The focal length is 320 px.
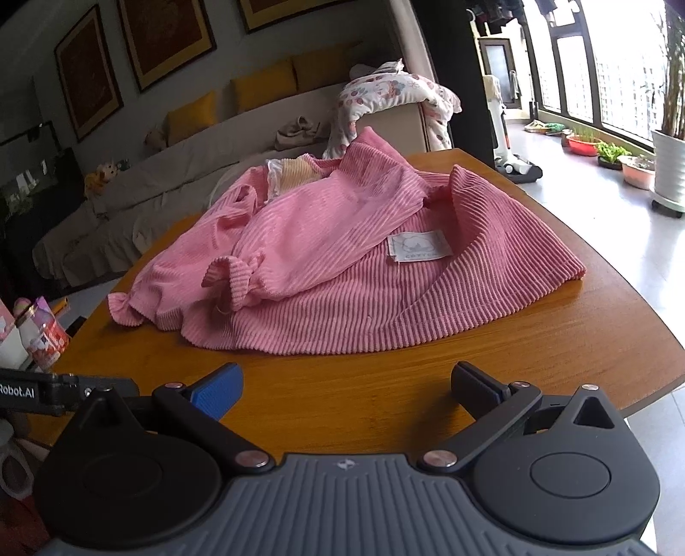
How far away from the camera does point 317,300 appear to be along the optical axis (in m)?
0.23

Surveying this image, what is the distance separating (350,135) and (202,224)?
0.74 m

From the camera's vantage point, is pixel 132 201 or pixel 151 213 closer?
pixel 151 213

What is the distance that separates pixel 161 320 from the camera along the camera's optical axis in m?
0.26

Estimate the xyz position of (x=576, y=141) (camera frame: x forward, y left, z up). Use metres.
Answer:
(1.876, -1.864, 1.209)

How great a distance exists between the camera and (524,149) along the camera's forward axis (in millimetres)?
2168

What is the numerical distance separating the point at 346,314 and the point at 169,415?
0.15 m

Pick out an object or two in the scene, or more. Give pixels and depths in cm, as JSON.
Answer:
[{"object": "white square label", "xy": [418, 246], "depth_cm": 25.9}]

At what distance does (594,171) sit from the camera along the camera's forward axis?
5.246 feet

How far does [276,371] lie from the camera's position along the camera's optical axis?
191 millimetres

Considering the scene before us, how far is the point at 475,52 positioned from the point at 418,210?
1.39m

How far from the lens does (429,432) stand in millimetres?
133

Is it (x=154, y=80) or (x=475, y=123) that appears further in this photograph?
(x=154, y=80)

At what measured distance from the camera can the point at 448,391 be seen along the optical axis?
0.488ft

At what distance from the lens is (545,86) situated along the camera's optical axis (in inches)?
100.57

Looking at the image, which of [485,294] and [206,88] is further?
[206,88]

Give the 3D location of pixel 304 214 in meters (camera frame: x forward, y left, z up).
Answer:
(0.290, 0.039, 0.071)

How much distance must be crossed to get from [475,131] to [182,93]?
1814 mm
